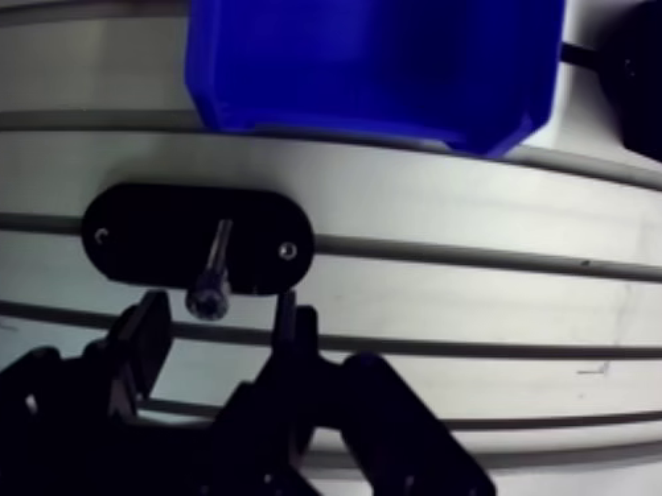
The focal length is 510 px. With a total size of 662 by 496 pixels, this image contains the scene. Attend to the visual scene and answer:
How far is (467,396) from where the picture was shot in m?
0.257

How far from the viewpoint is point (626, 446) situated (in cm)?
28.3

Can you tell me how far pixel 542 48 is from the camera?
128 mm

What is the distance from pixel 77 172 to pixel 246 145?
79mm

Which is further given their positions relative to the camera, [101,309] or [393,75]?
[101,309]

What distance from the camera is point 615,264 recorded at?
240 mm

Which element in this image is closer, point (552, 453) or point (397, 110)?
point (397, 110)

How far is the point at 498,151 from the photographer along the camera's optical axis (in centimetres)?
16.1

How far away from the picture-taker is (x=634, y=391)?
0.866 feet

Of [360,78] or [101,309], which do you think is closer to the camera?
[360,78]

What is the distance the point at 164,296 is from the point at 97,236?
61 mm

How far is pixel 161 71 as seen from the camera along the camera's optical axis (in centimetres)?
19.3

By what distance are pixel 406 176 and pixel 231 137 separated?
75 millimetres

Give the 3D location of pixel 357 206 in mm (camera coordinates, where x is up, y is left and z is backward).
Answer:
(18, -11, -218)

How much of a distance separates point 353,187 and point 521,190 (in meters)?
0.077

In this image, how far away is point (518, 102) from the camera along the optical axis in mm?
141

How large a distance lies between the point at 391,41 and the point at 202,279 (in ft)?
0.387

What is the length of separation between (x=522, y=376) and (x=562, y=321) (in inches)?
1.47

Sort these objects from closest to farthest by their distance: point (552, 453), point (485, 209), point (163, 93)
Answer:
point (163, 93)
point (485, 209)
point (552, 453)

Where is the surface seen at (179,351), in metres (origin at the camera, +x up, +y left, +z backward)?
(-0.052, 0.076, -0.241)

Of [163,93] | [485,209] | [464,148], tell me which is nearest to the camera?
[464,148]

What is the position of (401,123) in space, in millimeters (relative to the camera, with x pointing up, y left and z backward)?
(43, -24, -169)

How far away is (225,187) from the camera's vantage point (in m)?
0.209
